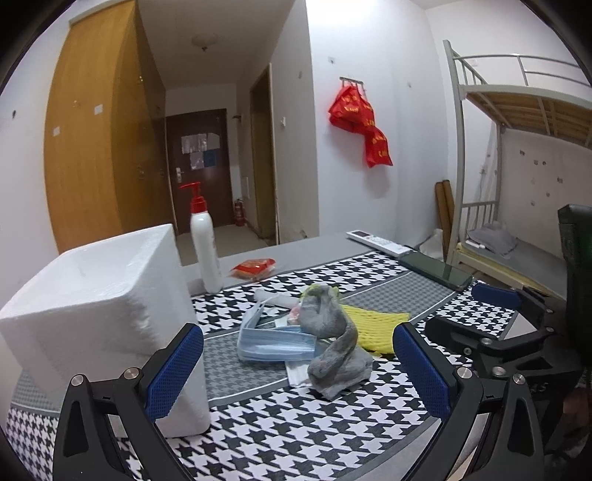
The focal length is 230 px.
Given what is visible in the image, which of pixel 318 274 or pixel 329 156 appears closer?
pixel 318 274

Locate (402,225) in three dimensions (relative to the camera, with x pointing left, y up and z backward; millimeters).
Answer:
(-922, 287, -1856)

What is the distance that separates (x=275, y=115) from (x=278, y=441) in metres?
2.188

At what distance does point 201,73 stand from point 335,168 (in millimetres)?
2911

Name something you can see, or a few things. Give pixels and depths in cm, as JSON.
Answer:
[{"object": "sock", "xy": [333, 344], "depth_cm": 20.0}, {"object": "folded blue face mask", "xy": [274, 340], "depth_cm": 24.0}, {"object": "box", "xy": [107, 311], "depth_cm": 9.0}]

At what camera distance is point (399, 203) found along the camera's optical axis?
1759mm

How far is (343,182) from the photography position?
1470mm

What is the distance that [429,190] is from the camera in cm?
188.9

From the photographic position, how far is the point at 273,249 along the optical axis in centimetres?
58.7

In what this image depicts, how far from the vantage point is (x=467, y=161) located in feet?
5.425

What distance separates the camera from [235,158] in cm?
349.9

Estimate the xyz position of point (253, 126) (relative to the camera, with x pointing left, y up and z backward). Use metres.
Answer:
(0.546, 1.612, -2.431)

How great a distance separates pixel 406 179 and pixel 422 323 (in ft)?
5.841

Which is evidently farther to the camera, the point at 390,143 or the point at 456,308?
the point at 390,143

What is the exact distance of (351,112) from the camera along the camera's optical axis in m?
1.173

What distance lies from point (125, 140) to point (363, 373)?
6.088ft

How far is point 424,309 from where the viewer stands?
1.038 ft

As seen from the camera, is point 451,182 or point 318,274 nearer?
point 318,274
